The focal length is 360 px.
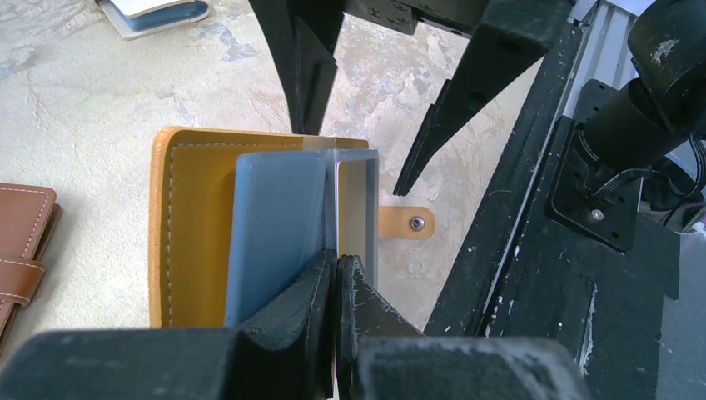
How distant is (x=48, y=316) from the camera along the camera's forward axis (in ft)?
0.63

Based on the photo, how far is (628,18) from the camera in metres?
0.49

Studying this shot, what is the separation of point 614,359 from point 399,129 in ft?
0.74

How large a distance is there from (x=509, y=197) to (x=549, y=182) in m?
0.04

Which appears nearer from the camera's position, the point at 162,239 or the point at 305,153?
the point at 162,239

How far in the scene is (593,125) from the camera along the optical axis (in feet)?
1.03

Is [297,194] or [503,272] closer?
[297,194]

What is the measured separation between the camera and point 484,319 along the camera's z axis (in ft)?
0.81

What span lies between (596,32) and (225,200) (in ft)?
1.80

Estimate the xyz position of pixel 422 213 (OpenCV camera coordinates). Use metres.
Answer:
(0.048, 0.009, 0.269)

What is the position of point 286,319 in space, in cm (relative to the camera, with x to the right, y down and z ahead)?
(-1.6, 2.6, 8.0)

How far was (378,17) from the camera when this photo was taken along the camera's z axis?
17.8 cm

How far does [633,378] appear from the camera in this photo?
0.23 m

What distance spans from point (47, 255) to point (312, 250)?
0.19 meters

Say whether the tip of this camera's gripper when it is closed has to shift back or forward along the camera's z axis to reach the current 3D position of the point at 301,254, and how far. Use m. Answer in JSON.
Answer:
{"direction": "back", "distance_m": 0.034}

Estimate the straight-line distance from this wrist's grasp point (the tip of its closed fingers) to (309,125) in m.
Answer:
0.08

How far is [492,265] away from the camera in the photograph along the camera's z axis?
268 millimetres

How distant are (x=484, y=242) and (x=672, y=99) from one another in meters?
0.15

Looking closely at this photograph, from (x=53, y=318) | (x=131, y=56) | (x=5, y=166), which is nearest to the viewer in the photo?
(x=53, y=318)

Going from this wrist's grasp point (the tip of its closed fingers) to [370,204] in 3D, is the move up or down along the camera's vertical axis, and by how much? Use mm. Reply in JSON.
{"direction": "up", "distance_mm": 23}

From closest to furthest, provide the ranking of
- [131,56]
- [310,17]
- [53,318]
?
[310,17], [53,318], [131,56]

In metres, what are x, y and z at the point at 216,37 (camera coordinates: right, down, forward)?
(-0.128, -0.149, 0.323)

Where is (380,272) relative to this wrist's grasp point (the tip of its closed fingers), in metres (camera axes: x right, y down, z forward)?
(0.023, 0.023, 0.093)

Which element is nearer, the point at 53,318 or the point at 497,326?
the point at 53,318

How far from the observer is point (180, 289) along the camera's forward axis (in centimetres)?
8.0

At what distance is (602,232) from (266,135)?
28.5 centimetres

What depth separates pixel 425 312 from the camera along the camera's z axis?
23.4cm
